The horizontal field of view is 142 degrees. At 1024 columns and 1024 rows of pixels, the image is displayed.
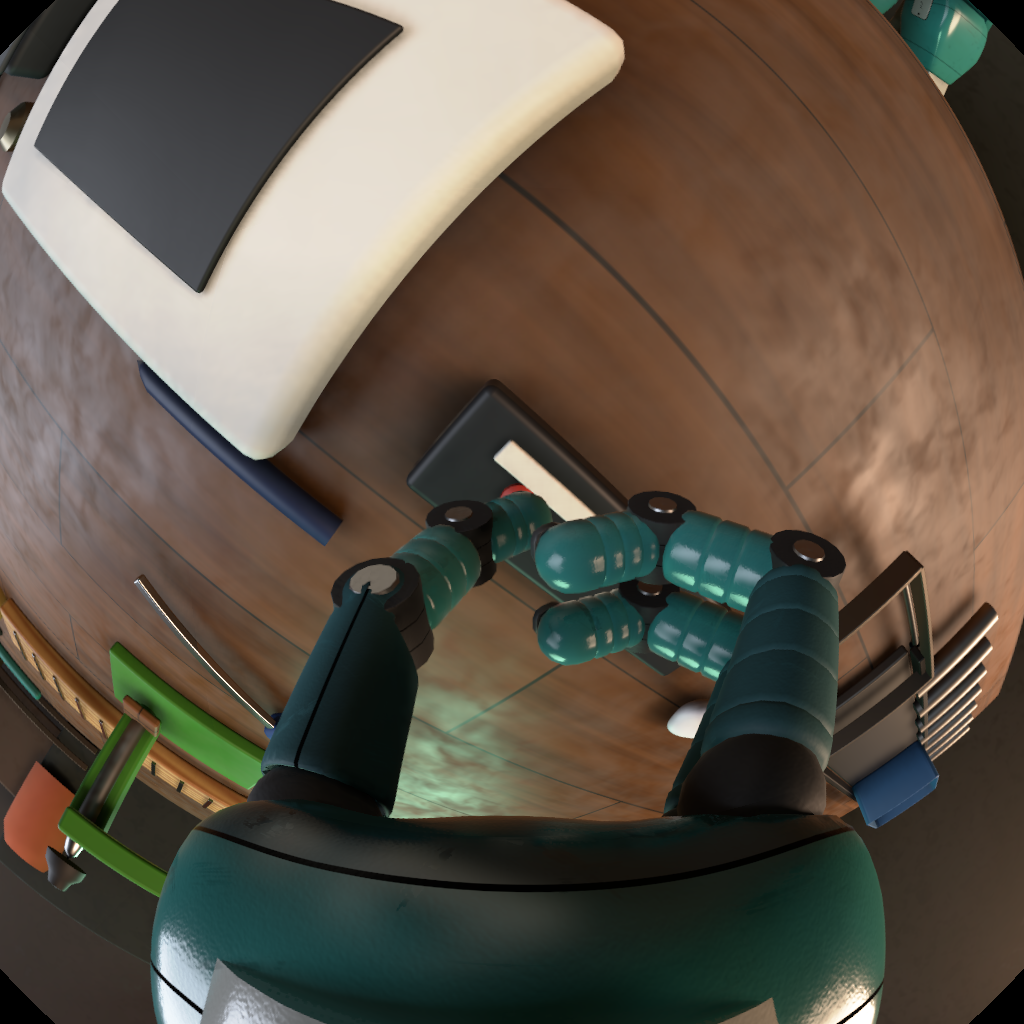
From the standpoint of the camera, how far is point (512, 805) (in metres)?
0.352

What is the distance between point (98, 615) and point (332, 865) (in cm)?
47.6

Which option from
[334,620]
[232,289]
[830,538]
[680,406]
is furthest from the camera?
[830,538]

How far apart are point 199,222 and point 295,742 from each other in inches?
6.51

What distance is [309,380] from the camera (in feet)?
0.433

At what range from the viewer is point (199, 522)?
19.9cm

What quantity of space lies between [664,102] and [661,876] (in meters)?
0.212

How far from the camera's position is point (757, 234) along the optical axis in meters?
0.123

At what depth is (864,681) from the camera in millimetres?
245

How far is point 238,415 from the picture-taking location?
5.21 inches

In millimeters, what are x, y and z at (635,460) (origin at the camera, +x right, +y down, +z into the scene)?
(54, -23, 174)

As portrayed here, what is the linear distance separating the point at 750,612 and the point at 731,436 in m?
0.130

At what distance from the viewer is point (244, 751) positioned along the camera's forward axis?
31.4cm

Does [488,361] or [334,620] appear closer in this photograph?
[334,620]

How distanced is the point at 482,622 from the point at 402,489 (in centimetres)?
8.7

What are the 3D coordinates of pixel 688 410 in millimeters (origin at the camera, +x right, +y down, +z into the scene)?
(75, -43, 162)

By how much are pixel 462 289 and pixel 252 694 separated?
0.344m

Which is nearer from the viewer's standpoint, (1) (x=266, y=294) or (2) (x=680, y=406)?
(1) (x=266, y=294)

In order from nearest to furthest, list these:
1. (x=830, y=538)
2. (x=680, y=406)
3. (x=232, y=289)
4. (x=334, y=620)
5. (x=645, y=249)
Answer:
1. (x=334, y=620)
2. (x=232, y=289)
3. (x=645, y=249)
4. (x=680, y=406)
5. (x=830, y=538)

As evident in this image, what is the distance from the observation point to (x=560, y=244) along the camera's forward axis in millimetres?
133

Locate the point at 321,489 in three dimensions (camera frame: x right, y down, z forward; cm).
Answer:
(-9.2, -1.1, 18.6)

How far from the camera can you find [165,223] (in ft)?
0.293

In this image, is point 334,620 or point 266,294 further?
point 266,294
